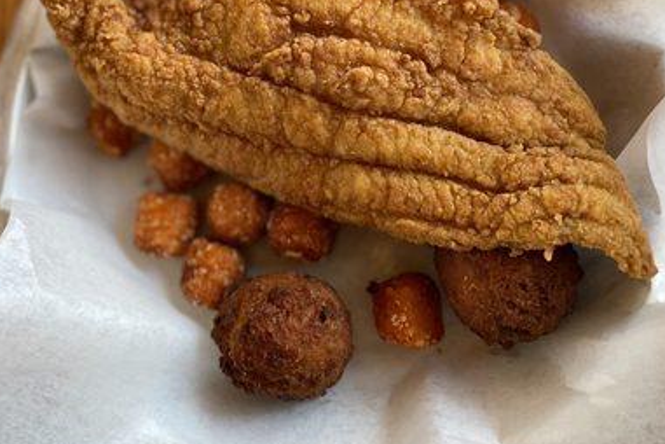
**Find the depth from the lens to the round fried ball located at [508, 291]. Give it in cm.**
That's 46.6 cm.

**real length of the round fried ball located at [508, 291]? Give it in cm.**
Around 4.3 cm, longest side.

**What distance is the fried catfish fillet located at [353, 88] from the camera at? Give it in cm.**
The fried catfish fillet located at [353, 88] sits about 46.4 cm away.

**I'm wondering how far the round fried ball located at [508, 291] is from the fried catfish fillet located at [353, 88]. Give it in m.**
That's roughly 0.082 m.

